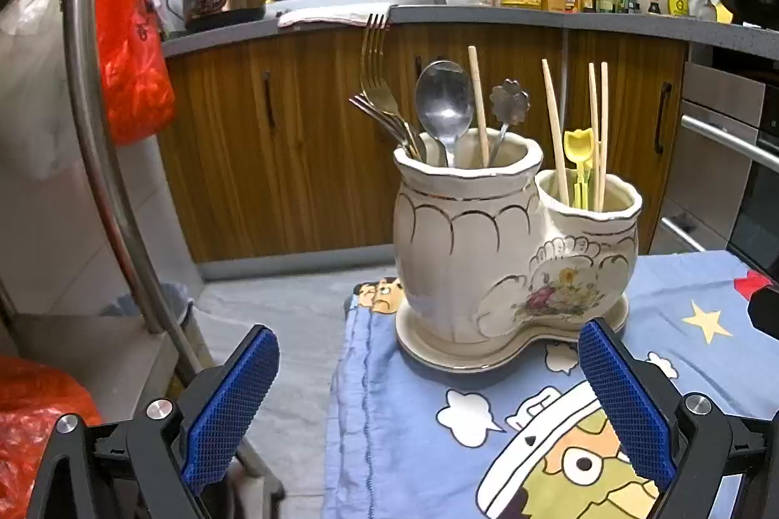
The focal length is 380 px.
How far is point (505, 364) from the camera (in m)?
0.259
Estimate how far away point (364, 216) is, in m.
1.139
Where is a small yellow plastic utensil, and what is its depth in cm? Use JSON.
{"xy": [576, 139], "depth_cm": 26.8}
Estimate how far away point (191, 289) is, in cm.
104.3
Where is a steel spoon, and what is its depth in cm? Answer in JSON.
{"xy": [445, 97], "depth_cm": 23.0}
